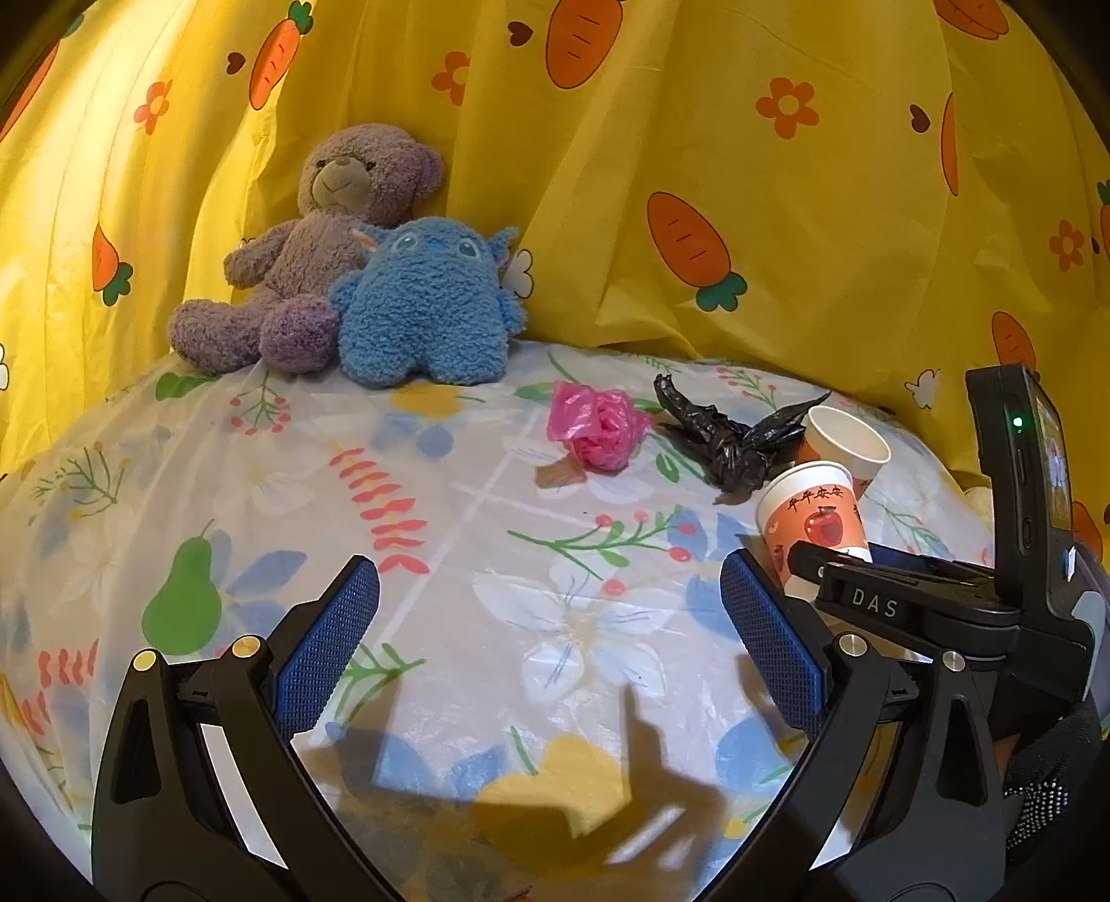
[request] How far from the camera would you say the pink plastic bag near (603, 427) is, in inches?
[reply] 11.3in
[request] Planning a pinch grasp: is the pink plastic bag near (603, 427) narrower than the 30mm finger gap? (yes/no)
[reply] no
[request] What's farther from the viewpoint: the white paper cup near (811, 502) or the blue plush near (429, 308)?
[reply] the blue plush
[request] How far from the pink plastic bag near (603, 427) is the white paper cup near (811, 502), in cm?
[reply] 14.5cm
